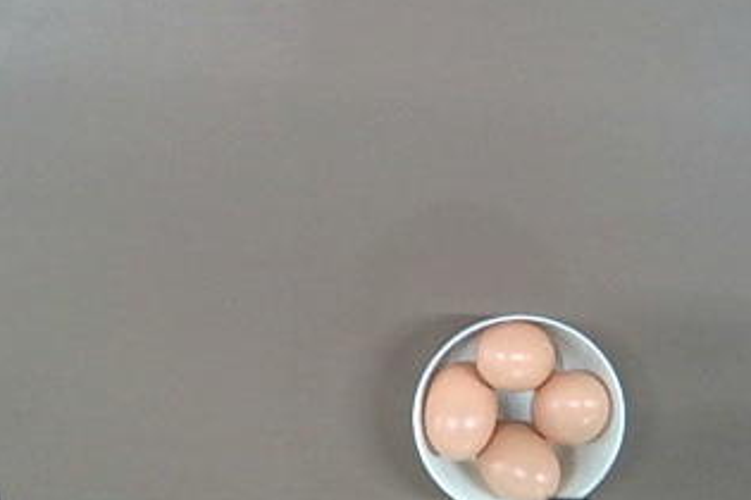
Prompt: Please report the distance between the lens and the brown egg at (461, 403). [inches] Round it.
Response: 20 inches

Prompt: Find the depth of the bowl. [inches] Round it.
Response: 21 inches

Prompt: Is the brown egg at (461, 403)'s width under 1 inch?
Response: no

